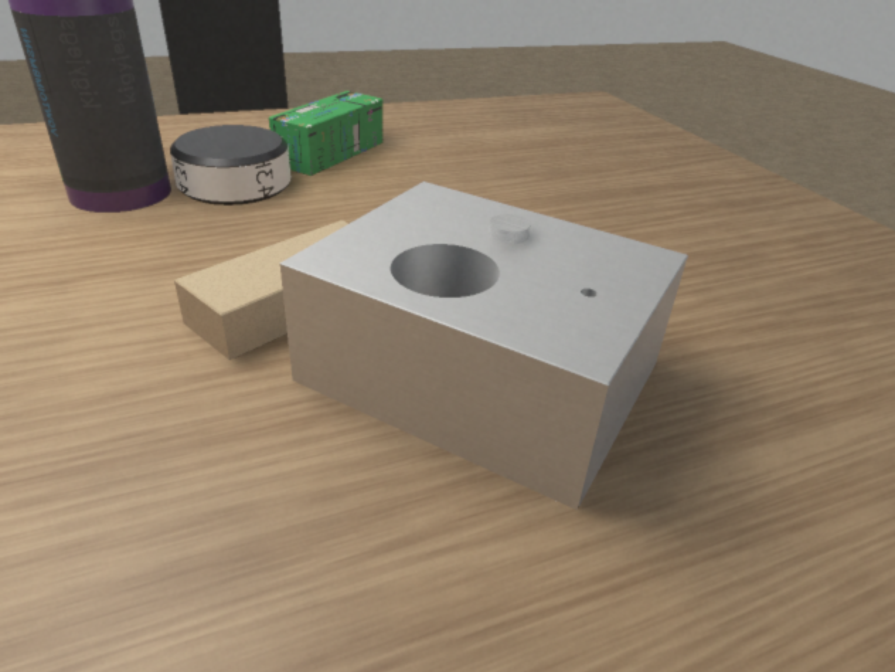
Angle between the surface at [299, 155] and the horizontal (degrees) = 90
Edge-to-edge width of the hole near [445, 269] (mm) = 48
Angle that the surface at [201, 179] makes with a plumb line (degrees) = 0
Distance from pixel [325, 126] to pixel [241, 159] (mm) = 91
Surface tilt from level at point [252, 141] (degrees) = 0
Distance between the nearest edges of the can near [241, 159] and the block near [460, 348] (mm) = 160
